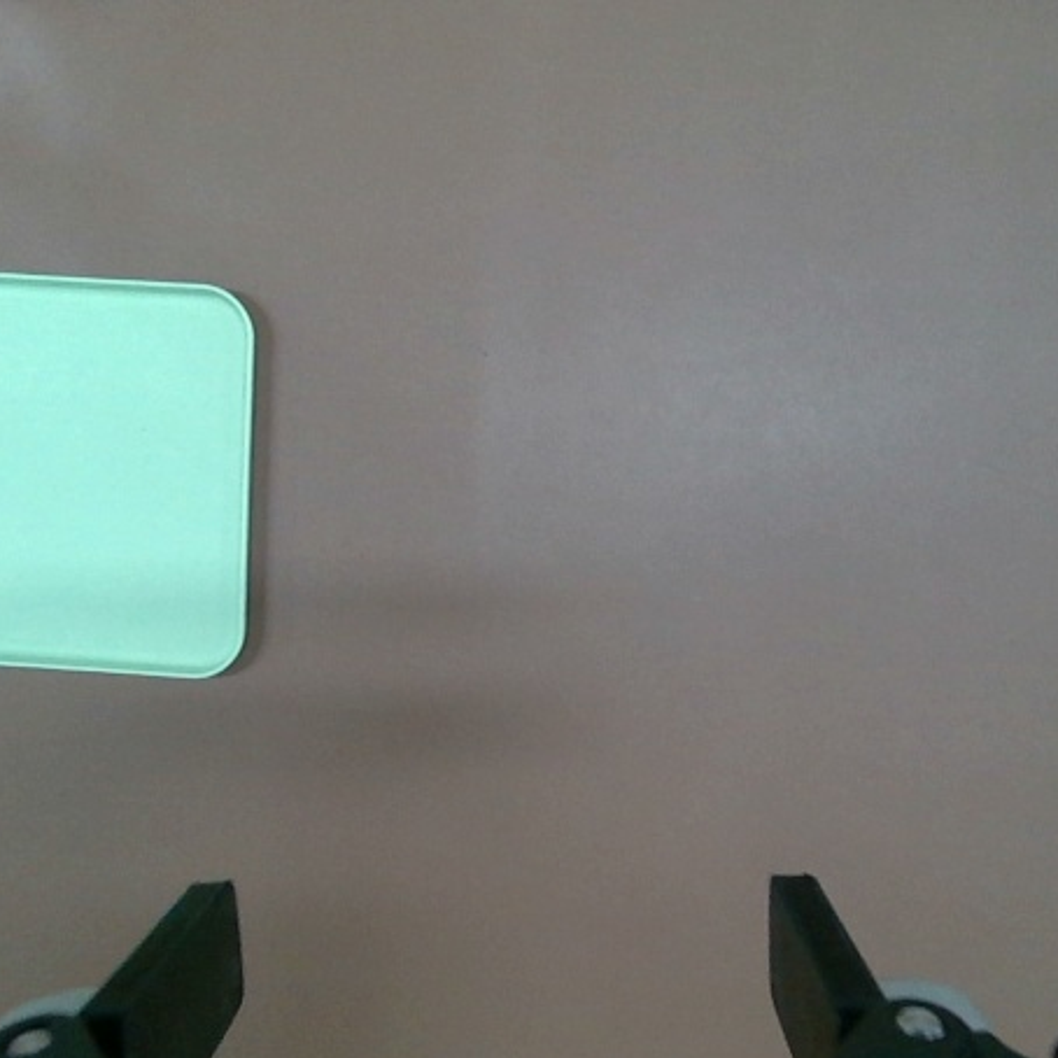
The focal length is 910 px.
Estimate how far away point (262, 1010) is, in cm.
64.6
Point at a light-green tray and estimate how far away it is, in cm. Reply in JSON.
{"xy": [33, 436], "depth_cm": 61.0}
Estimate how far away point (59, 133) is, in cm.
59.5
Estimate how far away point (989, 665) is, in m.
0.612
